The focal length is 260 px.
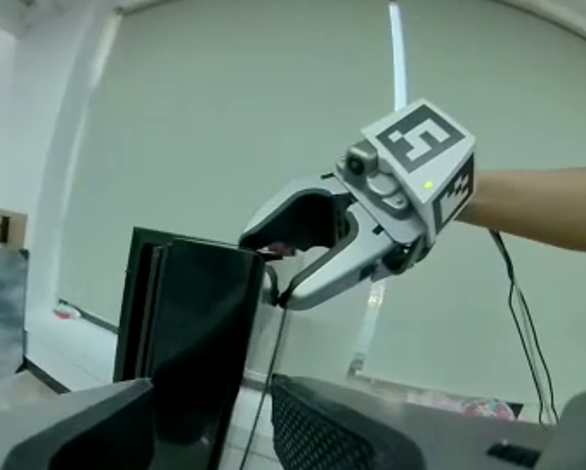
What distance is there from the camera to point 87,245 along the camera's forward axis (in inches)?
46.50

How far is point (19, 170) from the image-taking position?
3.407ft

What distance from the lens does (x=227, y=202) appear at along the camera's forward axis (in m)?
1.13

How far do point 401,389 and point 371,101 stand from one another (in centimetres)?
118.6

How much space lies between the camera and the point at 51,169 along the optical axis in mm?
1054

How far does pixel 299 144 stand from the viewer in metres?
1.12

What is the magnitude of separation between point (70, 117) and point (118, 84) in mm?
364

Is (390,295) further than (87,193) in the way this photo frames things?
No

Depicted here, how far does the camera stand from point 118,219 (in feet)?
3.84

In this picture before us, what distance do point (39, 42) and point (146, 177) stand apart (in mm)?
1659

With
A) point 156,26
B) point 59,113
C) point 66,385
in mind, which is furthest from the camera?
point 156,26

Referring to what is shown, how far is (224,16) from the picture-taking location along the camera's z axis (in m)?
1.18

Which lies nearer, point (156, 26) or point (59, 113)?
point (59, 113)

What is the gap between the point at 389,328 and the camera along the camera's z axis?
1039 mm

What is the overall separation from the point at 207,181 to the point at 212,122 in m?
0.29

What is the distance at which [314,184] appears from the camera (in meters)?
0.25

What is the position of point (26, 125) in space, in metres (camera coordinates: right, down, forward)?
(-1.648, -0.776, 1.063)

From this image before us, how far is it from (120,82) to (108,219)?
86.1 cm

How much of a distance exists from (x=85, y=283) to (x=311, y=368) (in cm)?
129.9

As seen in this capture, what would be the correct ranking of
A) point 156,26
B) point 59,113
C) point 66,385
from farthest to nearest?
point 156,26, point 59,113, point 66,385

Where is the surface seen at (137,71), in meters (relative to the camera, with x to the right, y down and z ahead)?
(-0.834, -0.988, 1.215)

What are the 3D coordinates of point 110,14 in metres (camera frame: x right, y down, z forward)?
(-1.112, -1.582, 1.211)
